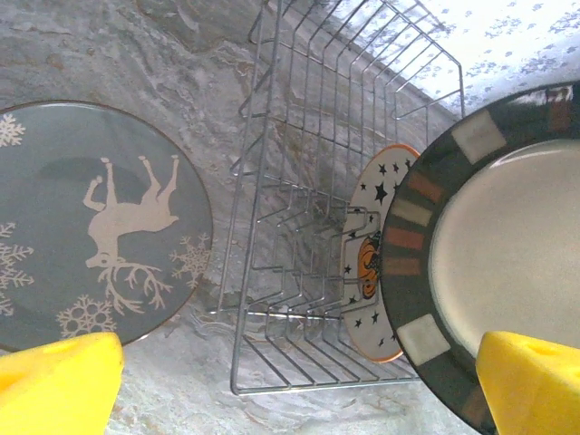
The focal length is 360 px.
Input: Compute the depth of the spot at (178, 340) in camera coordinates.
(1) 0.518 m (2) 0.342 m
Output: 2
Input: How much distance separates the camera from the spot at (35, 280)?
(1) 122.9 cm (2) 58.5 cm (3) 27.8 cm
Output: 3
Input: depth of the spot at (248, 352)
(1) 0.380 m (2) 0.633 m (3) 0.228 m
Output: 1
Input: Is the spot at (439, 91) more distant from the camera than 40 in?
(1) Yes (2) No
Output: 2
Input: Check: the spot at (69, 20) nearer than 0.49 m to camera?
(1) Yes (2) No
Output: 1
